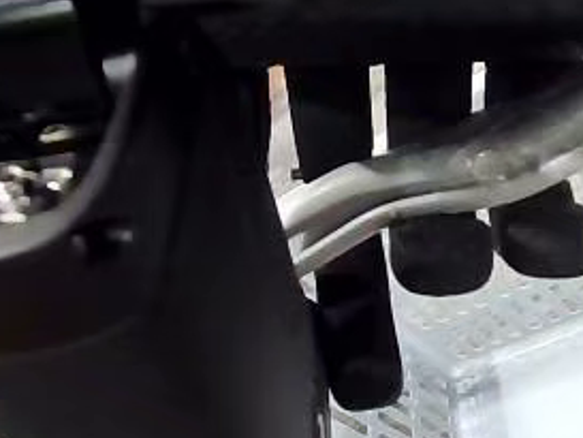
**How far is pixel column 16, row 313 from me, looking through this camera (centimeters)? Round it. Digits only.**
5

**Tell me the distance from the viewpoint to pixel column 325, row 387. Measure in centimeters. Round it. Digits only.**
11

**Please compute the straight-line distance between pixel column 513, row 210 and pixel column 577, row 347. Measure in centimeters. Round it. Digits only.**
29

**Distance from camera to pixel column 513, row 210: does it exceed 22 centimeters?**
No.

